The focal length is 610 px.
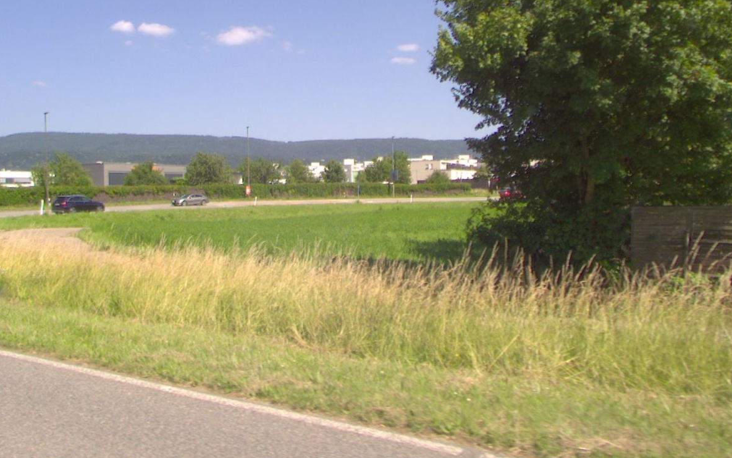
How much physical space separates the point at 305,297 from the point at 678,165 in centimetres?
737

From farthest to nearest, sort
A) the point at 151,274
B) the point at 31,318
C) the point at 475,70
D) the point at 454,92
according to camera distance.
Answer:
the point at 454,92
the point at 475,70
the point at 151,274
the point at 31,318

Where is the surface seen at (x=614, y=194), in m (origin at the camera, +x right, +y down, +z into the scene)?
(4.81, -0.66, 12.39)

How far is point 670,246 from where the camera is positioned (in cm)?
1254

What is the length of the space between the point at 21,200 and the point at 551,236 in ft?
211

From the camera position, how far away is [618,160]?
11.5 m

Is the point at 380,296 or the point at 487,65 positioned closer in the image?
the point at 380,296

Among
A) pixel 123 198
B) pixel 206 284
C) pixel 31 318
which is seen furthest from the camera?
pixel 123 198

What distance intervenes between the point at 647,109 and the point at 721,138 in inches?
58.4

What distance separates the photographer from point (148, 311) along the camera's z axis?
8335mm

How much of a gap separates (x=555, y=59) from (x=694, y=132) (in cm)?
310

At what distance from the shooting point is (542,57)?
9581 mm

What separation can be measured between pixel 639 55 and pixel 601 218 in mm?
4104

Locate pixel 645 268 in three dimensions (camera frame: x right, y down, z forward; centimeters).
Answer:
(552, 74, 1279)

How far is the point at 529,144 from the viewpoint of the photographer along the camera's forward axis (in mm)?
12740

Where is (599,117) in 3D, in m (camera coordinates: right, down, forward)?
(4.10, -1.92, 11.17)

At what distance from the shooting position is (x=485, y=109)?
10.8 metres

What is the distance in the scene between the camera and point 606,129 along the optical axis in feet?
41.7

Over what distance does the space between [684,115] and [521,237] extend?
12.5ft

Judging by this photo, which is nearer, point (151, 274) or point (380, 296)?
point (380, 296)

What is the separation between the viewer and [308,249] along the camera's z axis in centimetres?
2052

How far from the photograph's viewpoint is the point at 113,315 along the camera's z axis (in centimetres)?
850

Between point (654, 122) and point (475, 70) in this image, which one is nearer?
point (475, 70)
